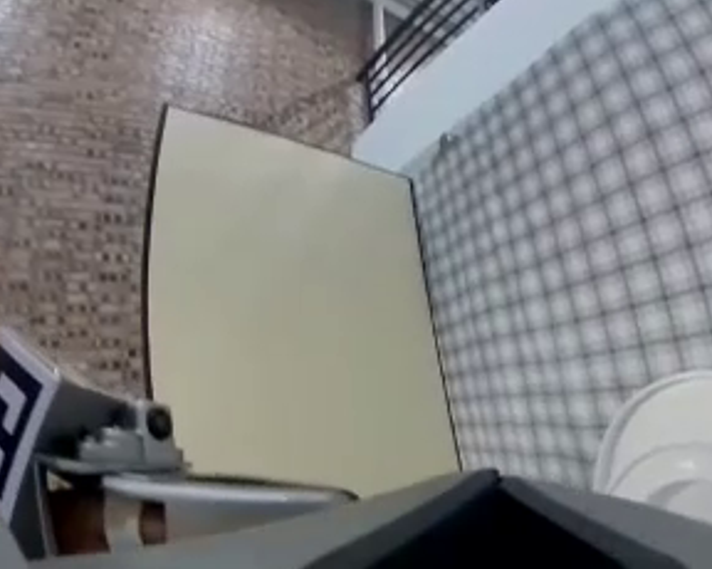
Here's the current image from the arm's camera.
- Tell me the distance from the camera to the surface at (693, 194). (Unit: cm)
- 47.9 cm
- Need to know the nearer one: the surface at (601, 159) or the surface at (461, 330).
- the surface at (601, 159)
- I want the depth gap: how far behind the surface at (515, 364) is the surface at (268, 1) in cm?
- 229.2 cm
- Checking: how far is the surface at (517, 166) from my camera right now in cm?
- 90.5 cm
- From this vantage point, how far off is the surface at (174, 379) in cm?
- 86.9 cm
